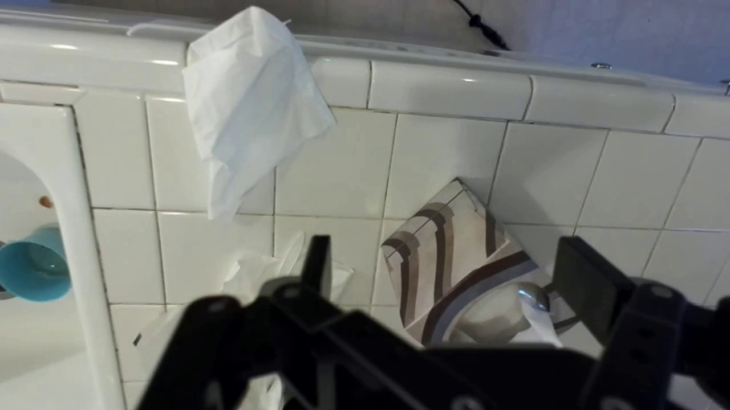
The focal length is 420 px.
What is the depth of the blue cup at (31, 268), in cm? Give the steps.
Physical size ≈ 9.0 cm
Edge pixels: (25, 238), (39, 301)
Size in pixels = √((39 - 25)² + (301 - 238)²) = 65 px
Distance from the camera = focal length × physical size / size in pixels = 420 × 9.0 / 65 = 58.2 cm
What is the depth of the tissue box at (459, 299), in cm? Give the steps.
Physical size ≈ 11.0 cm
Edge pixels: (416, 338), (519, 246)
Size in pixels = √((519 - 416)² + (338 - 246)²) = 138 px
Distance from the camera = focal length × physical size / size in pixels = 420 × 11.0 / 138 = 33.5 cm
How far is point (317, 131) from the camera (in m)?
0.388
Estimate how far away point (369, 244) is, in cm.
45.1
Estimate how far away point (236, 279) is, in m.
0.436
